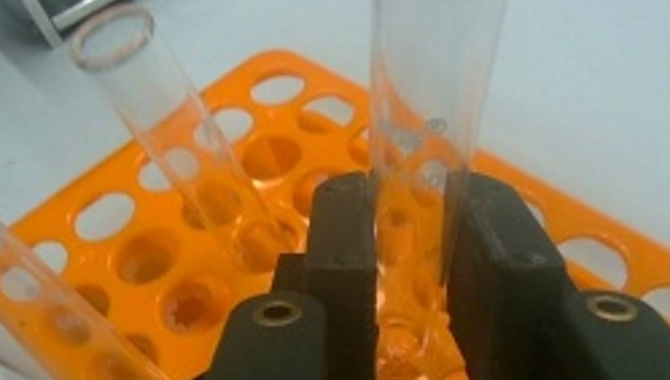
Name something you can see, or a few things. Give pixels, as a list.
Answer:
- orange tube rack (641, 284)
- upright clear glass test tube (434, 109)

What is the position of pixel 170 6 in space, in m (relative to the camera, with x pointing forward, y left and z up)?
(0.329, 0.088, 0.099)

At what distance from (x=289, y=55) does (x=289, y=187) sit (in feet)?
0.20

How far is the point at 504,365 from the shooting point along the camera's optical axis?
75 mm

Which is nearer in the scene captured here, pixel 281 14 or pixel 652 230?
pixel 652 230

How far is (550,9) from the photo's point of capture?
28.1 cm

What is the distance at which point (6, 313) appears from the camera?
8.1 cm

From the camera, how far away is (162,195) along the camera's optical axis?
0.558 feet

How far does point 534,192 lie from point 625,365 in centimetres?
9.3

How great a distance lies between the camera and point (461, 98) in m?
0.06

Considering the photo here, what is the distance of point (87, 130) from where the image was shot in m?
0.27

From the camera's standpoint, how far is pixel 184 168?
12.5cm

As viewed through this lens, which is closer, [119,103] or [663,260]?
[119,103]

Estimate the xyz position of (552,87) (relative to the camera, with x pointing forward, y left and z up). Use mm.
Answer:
(245, -92, 43)

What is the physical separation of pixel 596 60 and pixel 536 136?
0.05 meters

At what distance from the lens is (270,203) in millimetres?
162

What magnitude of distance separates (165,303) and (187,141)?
4.8 centimetres

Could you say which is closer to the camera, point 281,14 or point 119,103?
point 119,103
